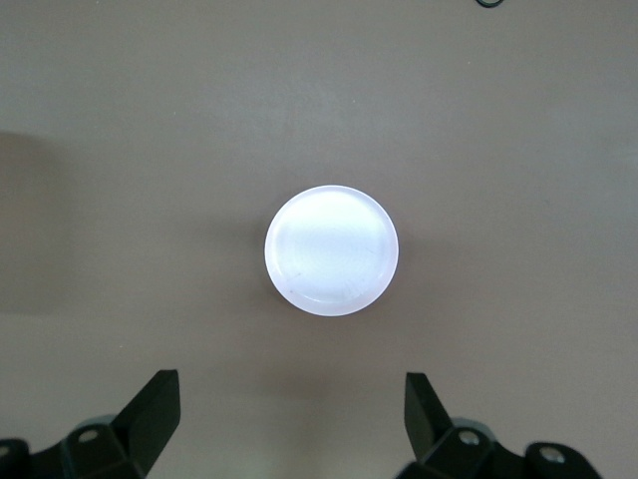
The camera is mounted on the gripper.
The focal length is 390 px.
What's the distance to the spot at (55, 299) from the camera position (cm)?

About 56.0 centimetres.

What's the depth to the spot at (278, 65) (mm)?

About 504 millimetres.

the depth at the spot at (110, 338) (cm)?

About 57.2 centimetres.

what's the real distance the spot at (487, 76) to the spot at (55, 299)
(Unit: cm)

About 68.5 centimetres.

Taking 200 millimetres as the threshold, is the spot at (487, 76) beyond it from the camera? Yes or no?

Yes.

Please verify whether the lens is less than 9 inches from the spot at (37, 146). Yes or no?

No.

